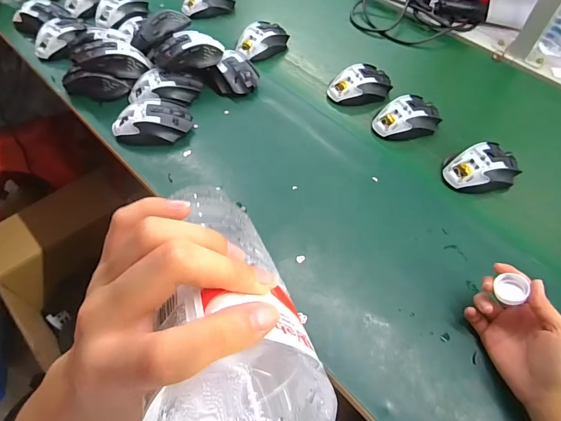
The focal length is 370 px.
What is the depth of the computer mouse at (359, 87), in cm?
66.1
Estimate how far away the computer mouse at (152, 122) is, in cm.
57.5
